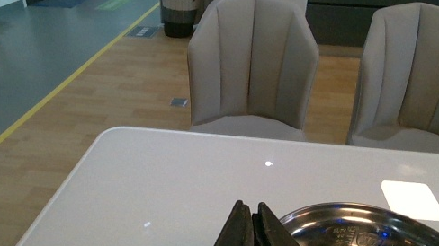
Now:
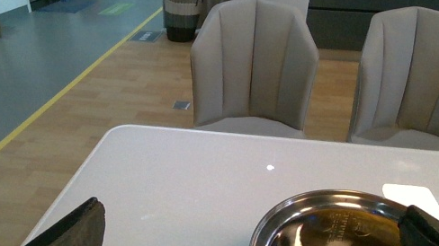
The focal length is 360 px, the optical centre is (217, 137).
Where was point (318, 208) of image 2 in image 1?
[321, 223]
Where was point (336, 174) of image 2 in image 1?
[338, 179]
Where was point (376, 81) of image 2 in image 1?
[377, 79]
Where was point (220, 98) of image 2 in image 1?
[218, 96]
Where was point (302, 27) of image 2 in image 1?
[302, 23]
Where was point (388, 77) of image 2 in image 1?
[389, 75]
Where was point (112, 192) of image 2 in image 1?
[104, 199]
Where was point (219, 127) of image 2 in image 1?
[217, 127]
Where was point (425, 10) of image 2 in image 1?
[428, 6]
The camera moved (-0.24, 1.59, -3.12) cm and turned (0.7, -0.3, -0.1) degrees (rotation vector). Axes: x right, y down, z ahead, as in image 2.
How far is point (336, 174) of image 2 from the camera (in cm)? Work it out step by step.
Match in image 1: (338, 179)
Lens distortion: small
Corrected for the turn = (338, 179) rotated by (-0.7, 0.3, 0.1) degrees = (340, 184)
Disparity in y = 184 - 174 = 10 px
Pixels from centre = 184 - 137 = 47 px
Depth = (focal length * move down - pixels from centre * move ahead) / disparity = (360 * 1.59 - 47 * (-3.12)) / 10 = (572.4 - (-146.64)) / 10 = 719.04 / 10 = 71.9 cm
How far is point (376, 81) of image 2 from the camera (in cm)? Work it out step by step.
Match in image 1: (377, 79)
Lens distortion: small
Corrected for the turn = (377, 79) rotated by (-0.7, 0.3, 0.1) degrees = (379, 84)
Disparity in x = 379 - 376 = 3 px, too small to triangulate
Depth by eye ~ 133.5 cm
